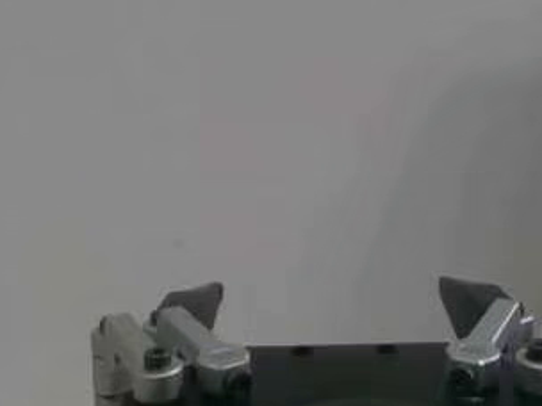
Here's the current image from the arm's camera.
Measured from the camera, the spot at (41,75) is 50.8 centimetres away.
Along the camera's viewing axis, the spot at (296,291) is 54.0 centimetres out.
Relative to the camera, the spot at (305,194) sits at a depth of 54.2 centimetres.
From where the picture was taken, the spot at (362,82) is about 55.1 centimetres away.
From the lens, the spot at (109,91) is about 51.6 centimetres away.
The depth of the spot at (168,41) is 52.3 centimetres.
